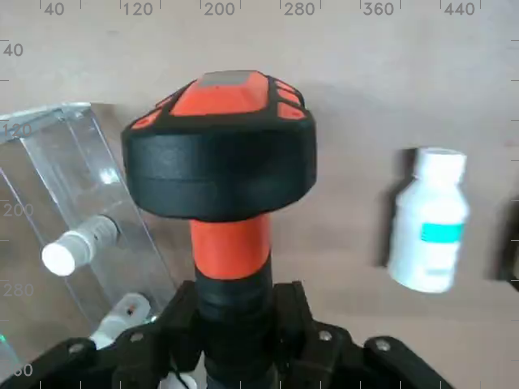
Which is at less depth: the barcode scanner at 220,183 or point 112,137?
barcode scanner at 220,183
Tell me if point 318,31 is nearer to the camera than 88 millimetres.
No
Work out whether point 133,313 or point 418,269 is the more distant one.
point 133,313
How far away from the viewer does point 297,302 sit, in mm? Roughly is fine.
123
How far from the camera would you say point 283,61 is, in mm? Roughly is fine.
227
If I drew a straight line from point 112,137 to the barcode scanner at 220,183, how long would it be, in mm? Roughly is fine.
223
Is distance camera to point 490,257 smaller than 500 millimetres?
Yes
